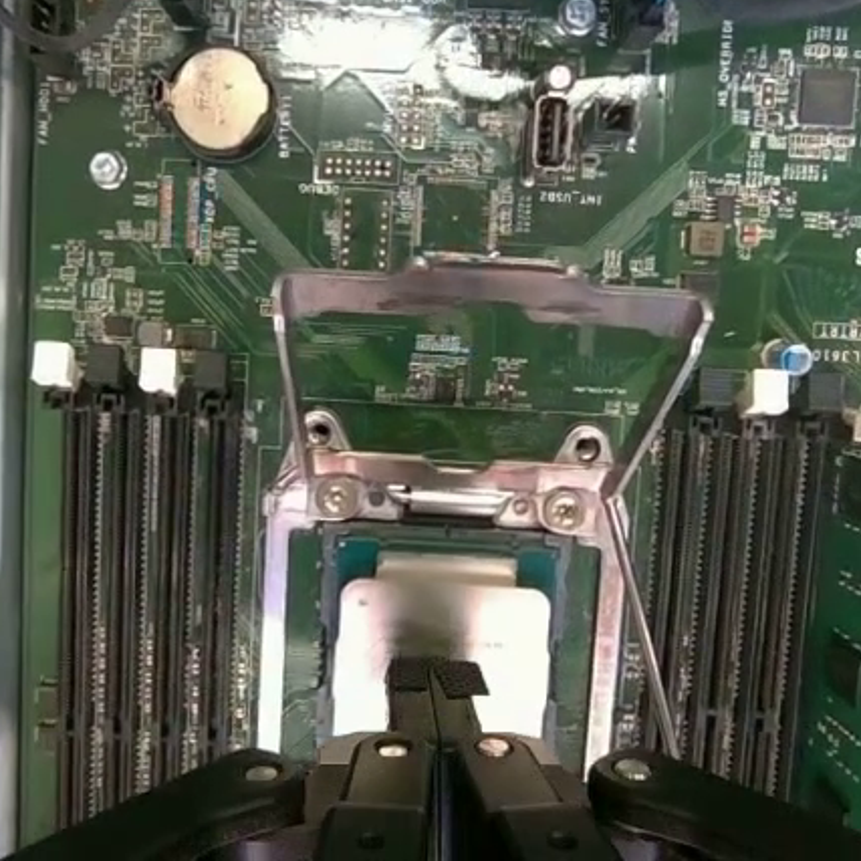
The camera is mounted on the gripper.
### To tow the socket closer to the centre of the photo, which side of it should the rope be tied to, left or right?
right

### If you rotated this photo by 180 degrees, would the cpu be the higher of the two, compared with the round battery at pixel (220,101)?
yes

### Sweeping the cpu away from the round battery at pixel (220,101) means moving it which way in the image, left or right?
right

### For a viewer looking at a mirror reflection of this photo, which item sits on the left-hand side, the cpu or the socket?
the cpu

